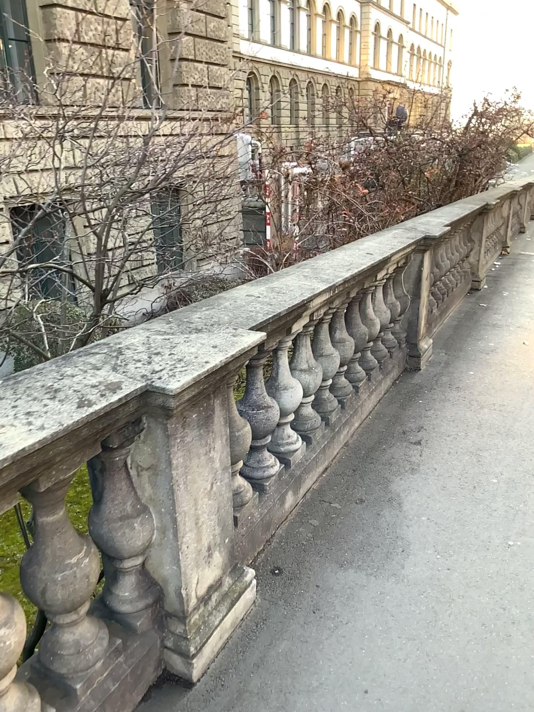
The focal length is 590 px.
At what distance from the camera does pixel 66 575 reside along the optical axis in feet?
4.93

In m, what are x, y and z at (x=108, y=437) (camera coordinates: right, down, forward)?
(-0.42, 0.23, 1.56)

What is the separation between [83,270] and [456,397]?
2.80 meters

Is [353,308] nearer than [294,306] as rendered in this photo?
No

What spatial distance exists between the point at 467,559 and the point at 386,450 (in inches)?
37.4

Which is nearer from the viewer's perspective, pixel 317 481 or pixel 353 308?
pixel 317 481

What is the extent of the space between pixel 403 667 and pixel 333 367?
157 cm

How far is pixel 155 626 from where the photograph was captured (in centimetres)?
183

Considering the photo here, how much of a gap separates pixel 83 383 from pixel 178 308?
0.74 meters

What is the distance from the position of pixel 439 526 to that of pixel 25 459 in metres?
2.01

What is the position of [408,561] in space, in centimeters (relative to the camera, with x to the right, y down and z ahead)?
(59, 87, 241)

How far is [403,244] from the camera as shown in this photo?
12.5 ft

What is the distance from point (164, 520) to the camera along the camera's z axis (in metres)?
1.75

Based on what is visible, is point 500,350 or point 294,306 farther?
point 500,350

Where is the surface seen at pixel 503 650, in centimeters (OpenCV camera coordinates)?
(80, 102, 199)

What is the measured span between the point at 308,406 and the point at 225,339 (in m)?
1.25

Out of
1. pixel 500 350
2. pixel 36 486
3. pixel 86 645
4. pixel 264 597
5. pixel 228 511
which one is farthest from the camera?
pixel 500 350

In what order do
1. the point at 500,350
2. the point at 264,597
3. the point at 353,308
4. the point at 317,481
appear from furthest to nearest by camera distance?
the point at 500,350
the point at 353,308
the point at 317,481
the point at 264,597

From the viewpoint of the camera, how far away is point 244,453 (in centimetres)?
249

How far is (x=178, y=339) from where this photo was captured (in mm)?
1763

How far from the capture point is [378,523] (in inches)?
105

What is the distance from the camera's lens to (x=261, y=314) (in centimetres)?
207

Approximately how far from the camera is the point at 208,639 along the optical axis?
6.32ft
